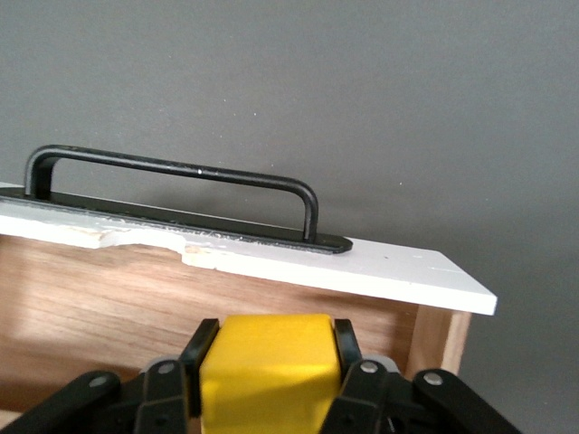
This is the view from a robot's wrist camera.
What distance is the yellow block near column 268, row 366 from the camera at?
12.0 cm
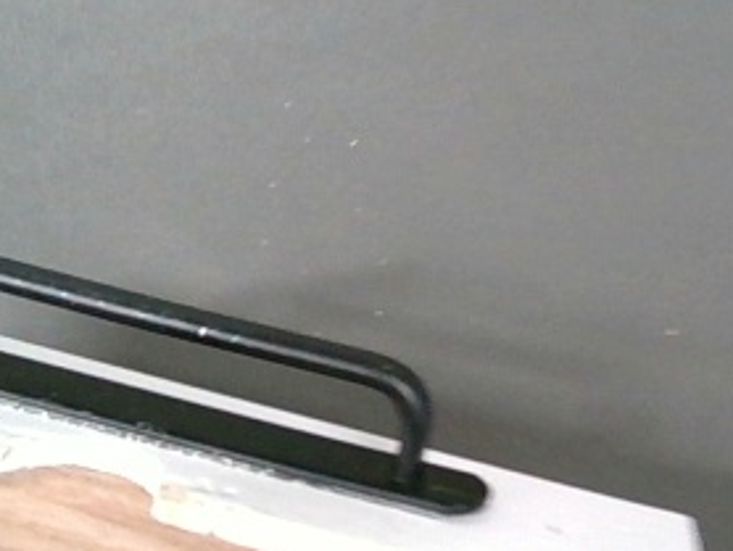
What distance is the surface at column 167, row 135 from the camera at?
44.1 cm
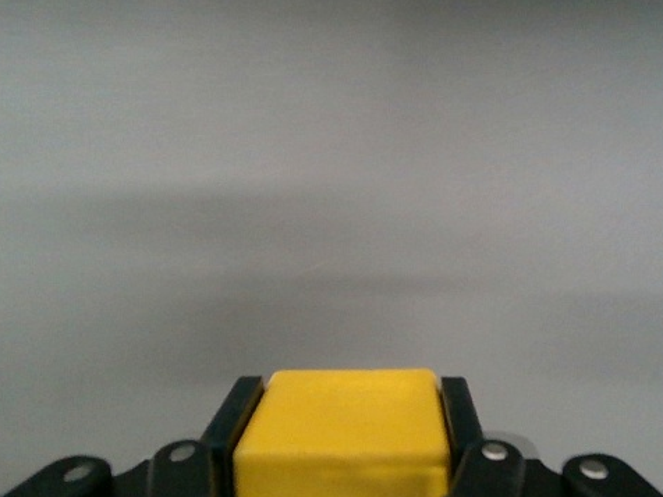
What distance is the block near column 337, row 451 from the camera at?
11.9 cm
